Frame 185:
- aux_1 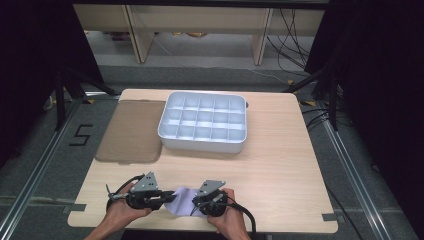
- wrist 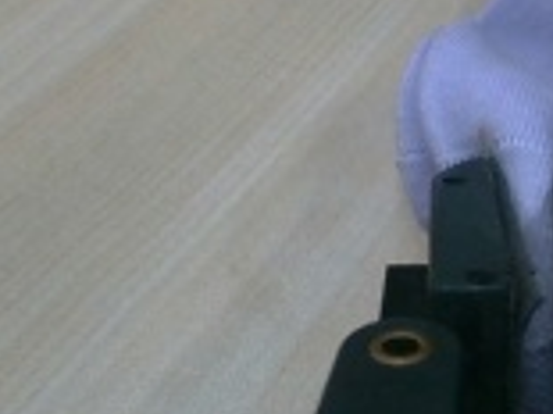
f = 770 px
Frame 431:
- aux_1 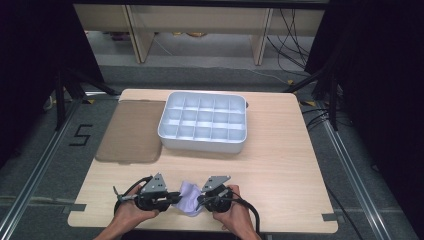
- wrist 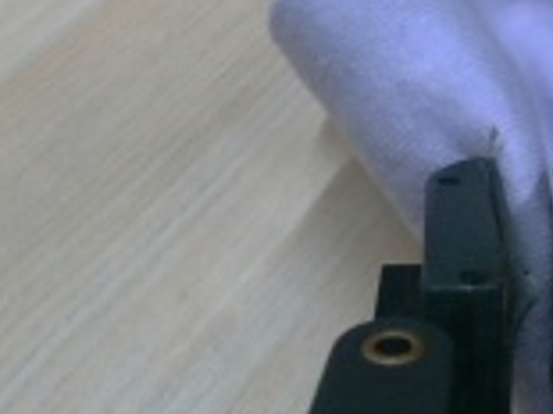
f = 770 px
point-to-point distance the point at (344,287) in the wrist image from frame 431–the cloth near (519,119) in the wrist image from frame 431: 6.0 centimeters
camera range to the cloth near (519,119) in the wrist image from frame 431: 9.4 centimeters
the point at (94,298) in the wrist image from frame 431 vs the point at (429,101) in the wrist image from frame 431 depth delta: 5.4 centimeters
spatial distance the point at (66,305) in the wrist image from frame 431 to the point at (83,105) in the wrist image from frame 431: 4.3 centimeters
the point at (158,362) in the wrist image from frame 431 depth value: 14.2 centimeters
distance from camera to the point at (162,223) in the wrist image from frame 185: 16.5 centimeters
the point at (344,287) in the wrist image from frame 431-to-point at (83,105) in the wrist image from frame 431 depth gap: 2.4 centimeters
